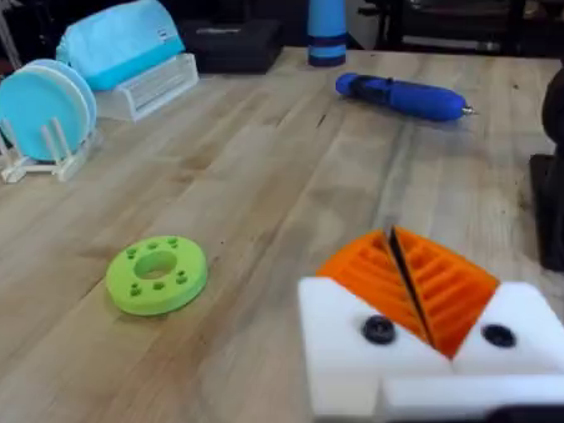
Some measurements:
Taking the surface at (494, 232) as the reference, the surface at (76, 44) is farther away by two hundred nine millimetres.
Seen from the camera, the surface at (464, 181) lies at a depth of five hundred twenty-three millimetres.
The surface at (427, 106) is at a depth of six hundred thirty-nine millimetres.
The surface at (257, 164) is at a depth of five hundred eighty-six millimetres.
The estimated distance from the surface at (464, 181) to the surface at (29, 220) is five hundred one millimetres.
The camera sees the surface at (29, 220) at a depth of five hundred nineteen millimetres.
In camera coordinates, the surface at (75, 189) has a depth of five hundred sixty-eight millimetres.
